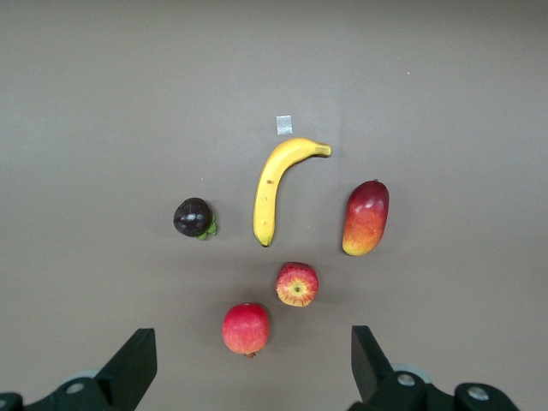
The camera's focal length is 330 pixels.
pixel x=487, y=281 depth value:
21.7 inches.
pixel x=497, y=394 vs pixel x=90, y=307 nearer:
Pixel x=497, y=394.
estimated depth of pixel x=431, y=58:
20.7 inches.
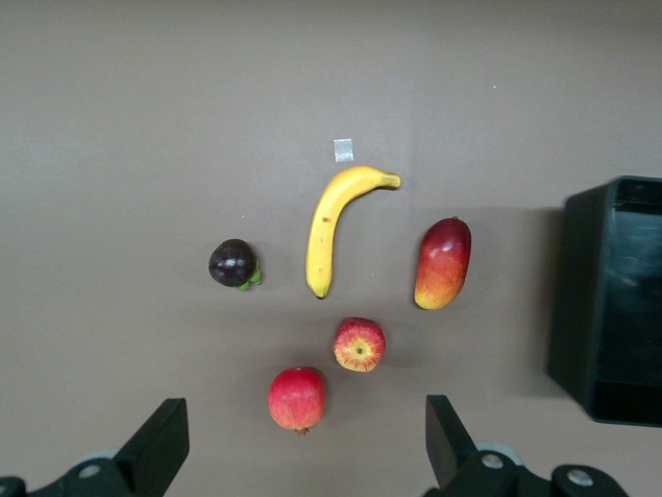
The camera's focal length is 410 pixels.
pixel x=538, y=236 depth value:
21.3 inches.
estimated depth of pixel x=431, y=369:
22.1 inches.
